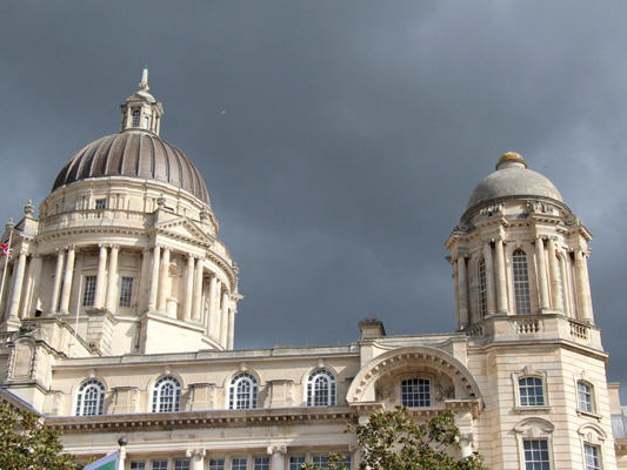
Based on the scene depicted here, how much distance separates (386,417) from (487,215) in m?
17.1

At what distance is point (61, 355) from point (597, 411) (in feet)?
91.3

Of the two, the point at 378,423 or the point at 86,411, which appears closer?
the point at 378,423

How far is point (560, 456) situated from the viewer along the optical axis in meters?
46.0

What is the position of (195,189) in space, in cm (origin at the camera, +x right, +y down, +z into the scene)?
(-899, -346, 7597)

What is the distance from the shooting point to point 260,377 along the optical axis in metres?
50.7

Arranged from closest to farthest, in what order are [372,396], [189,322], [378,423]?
[378,423], [372,396], [189,322]

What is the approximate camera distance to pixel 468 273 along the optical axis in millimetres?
54511

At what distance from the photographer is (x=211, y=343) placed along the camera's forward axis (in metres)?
70.7

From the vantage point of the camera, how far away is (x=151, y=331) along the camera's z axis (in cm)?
6473

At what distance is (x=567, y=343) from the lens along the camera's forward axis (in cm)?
4866

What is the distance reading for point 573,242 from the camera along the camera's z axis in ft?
176

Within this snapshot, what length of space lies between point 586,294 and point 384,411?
13494mm

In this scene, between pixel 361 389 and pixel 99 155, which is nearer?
pixel 361 389

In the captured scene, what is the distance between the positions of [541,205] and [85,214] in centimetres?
3246

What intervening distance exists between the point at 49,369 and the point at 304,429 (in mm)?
14107

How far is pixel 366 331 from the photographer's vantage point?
53.6m

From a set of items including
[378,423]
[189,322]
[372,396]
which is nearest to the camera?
[378,423]

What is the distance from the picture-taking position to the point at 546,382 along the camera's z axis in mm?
48045

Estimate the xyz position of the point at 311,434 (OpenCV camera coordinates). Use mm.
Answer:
(-114, 9705, 48347)

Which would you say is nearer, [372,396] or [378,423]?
[378,423]

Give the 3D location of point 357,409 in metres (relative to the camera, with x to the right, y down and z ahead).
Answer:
(2.09, 8.40, 47.73)

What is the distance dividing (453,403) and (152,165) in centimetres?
3546
